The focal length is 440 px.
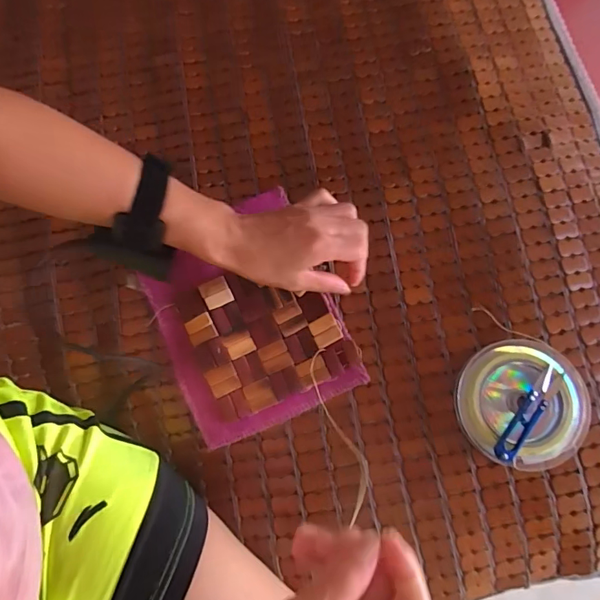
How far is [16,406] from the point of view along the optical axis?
0.373 m

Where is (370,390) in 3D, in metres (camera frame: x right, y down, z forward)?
(0.070, 0.089, 0.433)

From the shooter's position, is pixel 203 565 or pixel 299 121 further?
pixel 299 121

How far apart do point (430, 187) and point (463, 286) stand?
11.3cm

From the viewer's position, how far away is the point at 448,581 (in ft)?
1.331

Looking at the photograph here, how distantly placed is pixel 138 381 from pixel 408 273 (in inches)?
11.82

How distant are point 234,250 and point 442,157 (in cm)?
27.4

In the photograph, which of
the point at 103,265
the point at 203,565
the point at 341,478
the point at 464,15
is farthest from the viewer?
the point at 464,15

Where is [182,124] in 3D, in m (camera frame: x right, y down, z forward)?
(-0.135, -0.201, 0.504)

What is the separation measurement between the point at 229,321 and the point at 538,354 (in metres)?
0.301

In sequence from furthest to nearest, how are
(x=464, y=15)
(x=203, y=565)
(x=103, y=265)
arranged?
1. (x=464, y=15)
2. (x=103, y=265)
3. (x=203, y=565)

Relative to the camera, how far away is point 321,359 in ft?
1.436

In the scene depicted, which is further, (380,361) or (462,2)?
(462,2)

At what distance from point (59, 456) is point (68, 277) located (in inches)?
7.56

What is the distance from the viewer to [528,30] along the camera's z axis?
534 millimetres

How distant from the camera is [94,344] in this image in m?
0.470

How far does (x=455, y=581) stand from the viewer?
1.333 ft

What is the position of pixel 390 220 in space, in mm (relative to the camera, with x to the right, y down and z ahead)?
(96, -84, 466)

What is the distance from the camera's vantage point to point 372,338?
0.445 metres

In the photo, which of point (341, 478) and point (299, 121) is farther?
point (299, 121)

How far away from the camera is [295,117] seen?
1.626 ft

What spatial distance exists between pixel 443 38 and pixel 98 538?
62.0 centimetres

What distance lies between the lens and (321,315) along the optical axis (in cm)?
44.6
